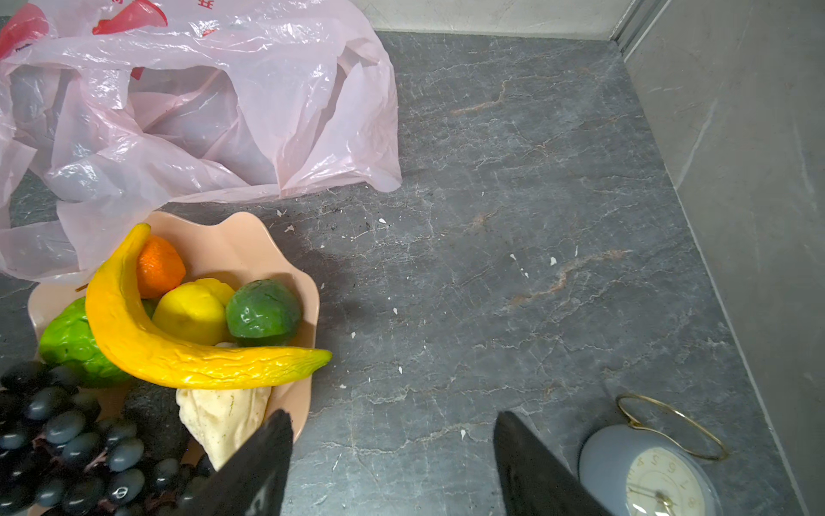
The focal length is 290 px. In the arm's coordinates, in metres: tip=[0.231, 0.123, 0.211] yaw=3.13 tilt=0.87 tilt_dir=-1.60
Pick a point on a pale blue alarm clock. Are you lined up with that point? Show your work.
Pale blue alarm clock: at (656, 473)
Going straight down, the gripper lands at: (388, 402)
Error right in the image ≈ 0.211 m
Error up in the image ≈ -0.048 m
Image right, in the arm's axes = (cos(yaw), sin(yaw)) = (cos(3.13), sin(3.13)) = (-1.000, 0.012)
Image up, in the arm's axes = (-sin(yaw), cos(yaw)) = (-0.012, -1.000)
Move = error right × image right + error up × image up = 0.211 × (-1.000, 0.012) + (-0.048) × (-0.012, -1.000) = (-0.210, 0.051) m
Goal = tip + move = (0.231, 0.123) + (-0.210, 0.051) = (0.021, 0.174) m
Distance to move = √((-0.210)² + 0.051²) = 0.216 m
Lined up (within 0.02 m)? 0.216 ≥ 0.02, so no
